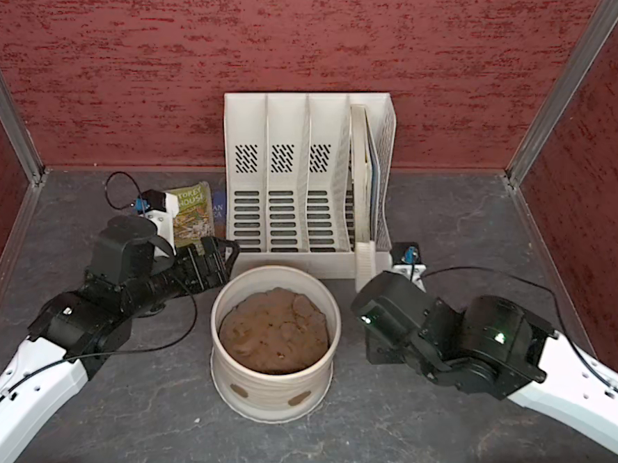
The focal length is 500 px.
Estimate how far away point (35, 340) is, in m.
0.503
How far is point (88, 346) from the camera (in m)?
0.500
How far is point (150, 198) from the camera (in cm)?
65.7
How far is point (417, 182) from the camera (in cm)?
121.7
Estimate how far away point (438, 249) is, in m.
1.101
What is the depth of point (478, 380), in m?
0.447
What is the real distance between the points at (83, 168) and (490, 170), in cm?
101.9
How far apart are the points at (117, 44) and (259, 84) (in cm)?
29.9
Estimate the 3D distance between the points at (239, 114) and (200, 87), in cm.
12.7
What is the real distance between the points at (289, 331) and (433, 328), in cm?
37.0
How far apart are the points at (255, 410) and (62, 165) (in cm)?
78.2
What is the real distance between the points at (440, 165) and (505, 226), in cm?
22.0
